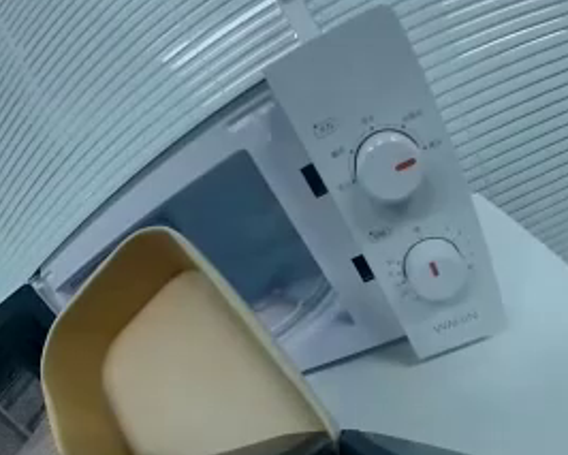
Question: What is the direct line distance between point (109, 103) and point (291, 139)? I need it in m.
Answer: 0.523 meters

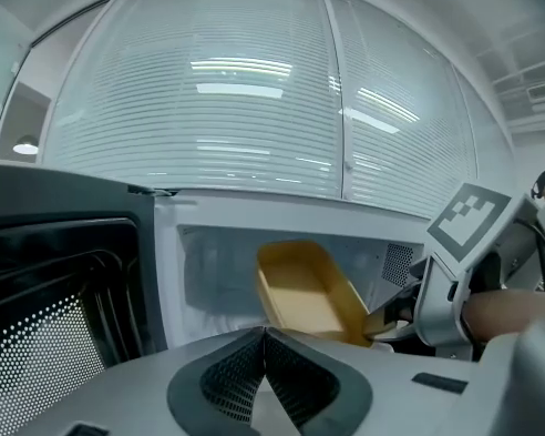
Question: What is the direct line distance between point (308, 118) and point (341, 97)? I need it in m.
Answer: 0.154 meters

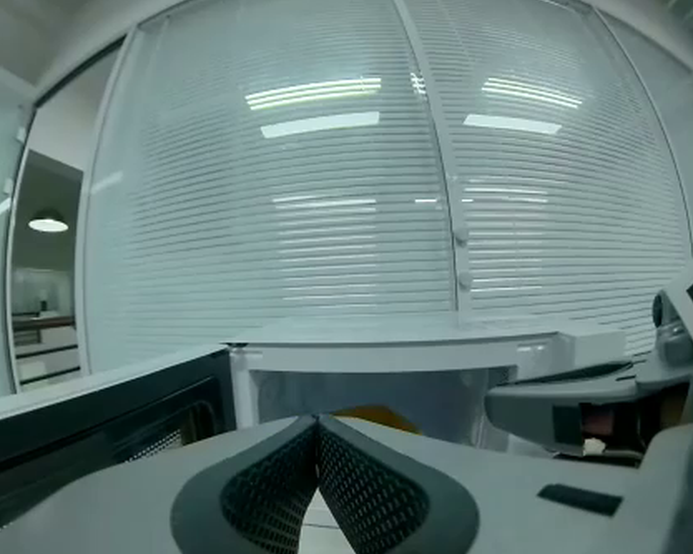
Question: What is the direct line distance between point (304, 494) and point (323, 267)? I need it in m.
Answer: 0.496 meters

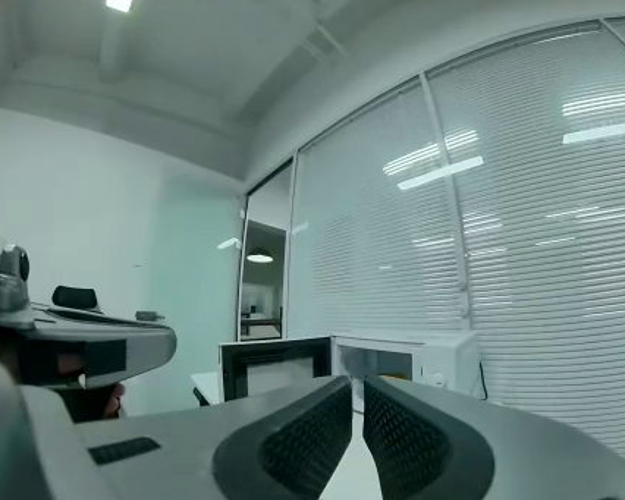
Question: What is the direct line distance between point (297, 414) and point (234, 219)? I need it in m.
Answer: 2.657 meters

